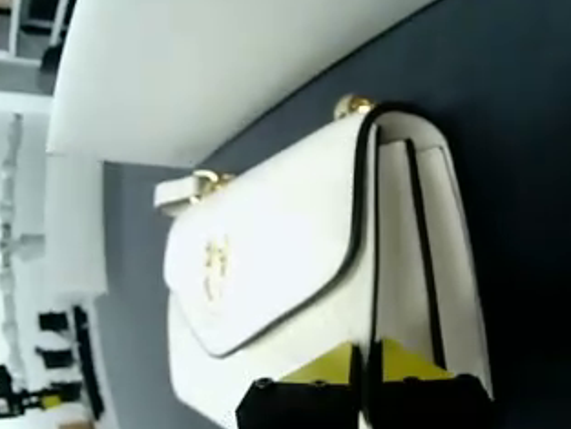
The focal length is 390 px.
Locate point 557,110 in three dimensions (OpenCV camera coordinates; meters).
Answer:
(0.098, -0.038, 0.113)

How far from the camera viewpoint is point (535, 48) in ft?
0.387

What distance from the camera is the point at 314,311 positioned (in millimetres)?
135

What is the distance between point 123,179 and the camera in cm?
65.4

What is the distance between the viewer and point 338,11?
6.82 inches

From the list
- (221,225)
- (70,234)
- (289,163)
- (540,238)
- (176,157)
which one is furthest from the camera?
(70,234)

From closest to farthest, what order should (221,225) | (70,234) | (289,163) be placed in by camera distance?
(289,163) < (221,225) < (70,234)

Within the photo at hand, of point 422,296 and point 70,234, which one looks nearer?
point 422,296

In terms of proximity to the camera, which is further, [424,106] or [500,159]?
[424,106]

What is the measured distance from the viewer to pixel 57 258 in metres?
0.740

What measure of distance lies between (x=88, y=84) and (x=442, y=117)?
199mm

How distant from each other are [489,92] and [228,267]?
0.460 ft

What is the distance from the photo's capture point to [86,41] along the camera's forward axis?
0.169 metres

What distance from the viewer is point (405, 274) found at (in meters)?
0.124

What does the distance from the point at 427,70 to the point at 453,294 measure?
0.103 meters

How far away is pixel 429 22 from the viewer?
160 millimetres

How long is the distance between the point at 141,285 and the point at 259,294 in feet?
1.424

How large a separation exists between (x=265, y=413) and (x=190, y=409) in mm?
384

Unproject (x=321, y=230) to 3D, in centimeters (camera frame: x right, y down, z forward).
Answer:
(1.2, 0.6, 13.1)

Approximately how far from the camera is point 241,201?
0.179 metres

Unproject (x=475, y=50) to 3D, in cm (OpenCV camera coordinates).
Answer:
(7.9, -7.1, 14.1)

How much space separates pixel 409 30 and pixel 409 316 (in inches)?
5.41

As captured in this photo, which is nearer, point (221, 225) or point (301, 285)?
point (301, 285)
